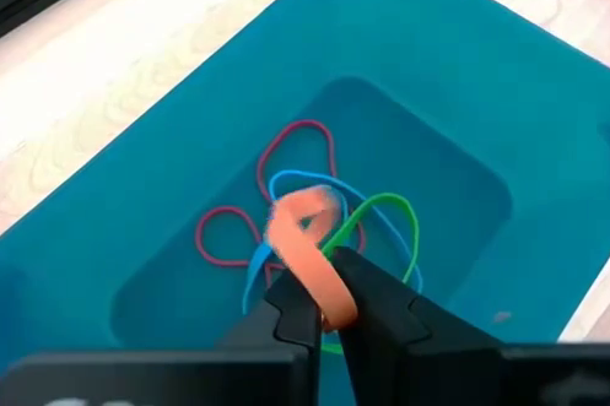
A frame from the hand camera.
(1) Tell me how far the end effector's fingertips are from the small shallow teal-blue plastic bin at x=485, y=123. Answer in mm.
Solution: 108 millimeters
